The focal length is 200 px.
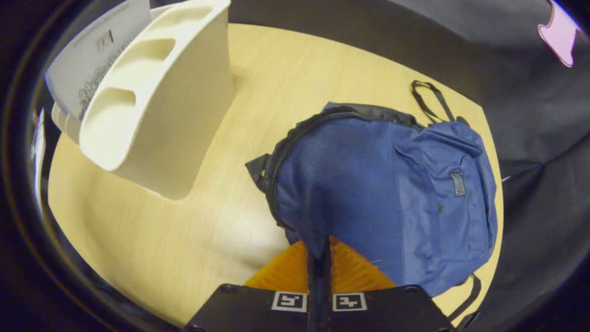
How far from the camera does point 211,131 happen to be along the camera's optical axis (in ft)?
0.876

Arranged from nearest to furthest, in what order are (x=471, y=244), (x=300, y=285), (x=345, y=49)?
(x=300, y=285) < (x=471, y=244) < (x=345, y=49)

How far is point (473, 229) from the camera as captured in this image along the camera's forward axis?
214 mm

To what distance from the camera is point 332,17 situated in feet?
1.066

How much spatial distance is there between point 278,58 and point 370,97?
209 millimetres

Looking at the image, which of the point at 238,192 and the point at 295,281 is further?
the point at 238,192

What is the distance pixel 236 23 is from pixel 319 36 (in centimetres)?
24.8

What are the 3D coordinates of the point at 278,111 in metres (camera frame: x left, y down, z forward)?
(0.029, -0.099, 0.311)

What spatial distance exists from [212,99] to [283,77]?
16.4 cm

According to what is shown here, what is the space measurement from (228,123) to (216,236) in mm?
188

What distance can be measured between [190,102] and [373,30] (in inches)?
16.13

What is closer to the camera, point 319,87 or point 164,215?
point 164,215

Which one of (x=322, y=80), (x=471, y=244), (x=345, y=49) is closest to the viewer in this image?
(x=471, y=244)

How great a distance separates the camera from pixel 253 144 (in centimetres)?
28.6

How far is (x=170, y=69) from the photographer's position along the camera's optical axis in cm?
12.3

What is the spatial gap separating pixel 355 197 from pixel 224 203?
0.168 metres

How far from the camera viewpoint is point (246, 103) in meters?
0.311

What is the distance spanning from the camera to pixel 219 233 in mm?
235

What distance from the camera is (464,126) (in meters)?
0.264

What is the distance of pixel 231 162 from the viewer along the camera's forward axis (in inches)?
10.73

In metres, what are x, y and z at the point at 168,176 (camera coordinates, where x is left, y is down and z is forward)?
(0.138, 0.015, 0.185)

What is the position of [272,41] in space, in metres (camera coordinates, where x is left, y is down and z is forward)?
(0.064, -0.327, 0.383)

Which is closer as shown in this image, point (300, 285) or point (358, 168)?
point (300, 285)
